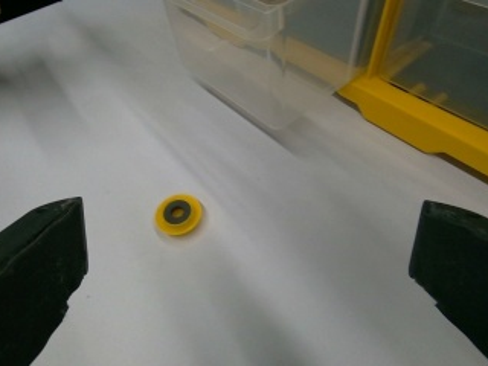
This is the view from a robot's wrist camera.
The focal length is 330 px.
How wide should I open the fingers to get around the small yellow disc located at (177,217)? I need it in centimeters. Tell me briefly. That'd be about 3 centimeters.
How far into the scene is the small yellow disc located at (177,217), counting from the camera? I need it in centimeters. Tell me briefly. I'd say 21 centimeters.
